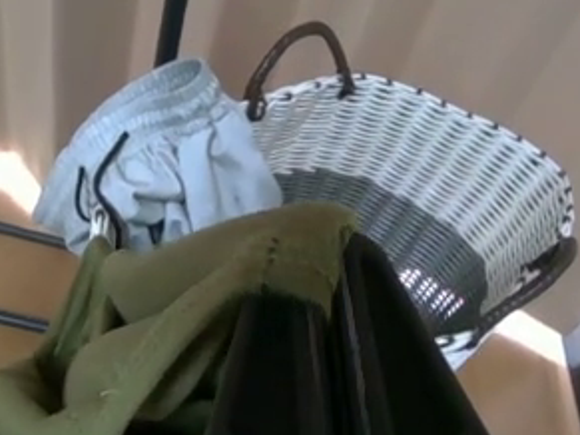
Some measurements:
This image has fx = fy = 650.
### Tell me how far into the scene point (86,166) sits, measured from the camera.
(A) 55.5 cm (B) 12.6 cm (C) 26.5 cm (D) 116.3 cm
(A)

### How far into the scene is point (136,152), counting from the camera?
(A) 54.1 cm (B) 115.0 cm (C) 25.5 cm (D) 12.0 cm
(A)

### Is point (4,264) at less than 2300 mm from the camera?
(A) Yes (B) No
(A)

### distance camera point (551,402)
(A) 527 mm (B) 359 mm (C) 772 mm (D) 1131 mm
(D)

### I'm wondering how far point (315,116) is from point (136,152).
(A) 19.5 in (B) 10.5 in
(B)

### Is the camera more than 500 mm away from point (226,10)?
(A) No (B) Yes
(B)

